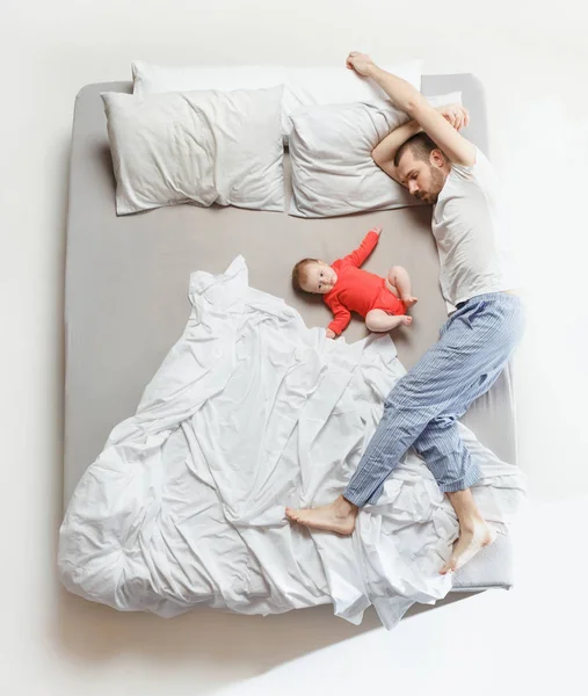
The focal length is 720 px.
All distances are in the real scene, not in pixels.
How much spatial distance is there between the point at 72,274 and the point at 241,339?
504 millimetres

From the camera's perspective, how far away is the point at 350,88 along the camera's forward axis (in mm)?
2082

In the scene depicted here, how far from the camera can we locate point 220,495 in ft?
5.82

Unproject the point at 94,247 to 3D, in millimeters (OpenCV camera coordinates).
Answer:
(-557, -280, 2002)

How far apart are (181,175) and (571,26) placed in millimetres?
1513

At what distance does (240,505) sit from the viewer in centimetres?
177

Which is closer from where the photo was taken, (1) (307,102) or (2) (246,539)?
(2) (246,539)

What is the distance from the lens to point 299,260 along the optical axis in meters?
2.02

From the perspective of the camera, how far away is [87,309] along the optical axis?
6.40 feet

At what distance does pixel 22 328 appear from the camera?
2.15m

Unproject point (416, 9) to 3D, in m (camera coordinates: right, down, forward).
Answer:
(0.42, -1.17, 2.47)

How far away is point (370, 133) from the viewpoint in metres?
2.02

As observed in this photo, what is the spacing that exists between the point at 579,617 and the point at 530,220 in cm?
121

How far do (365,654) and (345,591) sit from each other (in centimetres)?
36

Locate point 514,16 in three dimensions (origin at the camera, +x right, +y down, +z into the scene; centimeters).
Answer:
(77, -115, 249)

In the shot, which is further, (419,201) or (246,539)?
(419,201)

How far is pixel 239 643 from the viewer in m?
1.94

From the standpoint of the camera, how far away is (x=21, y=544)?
78.6 inches

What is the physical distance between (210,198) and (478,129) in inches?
32.0

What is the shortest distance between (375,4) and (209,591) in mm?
1974

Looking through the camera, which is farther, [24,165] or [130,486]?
[24,165]
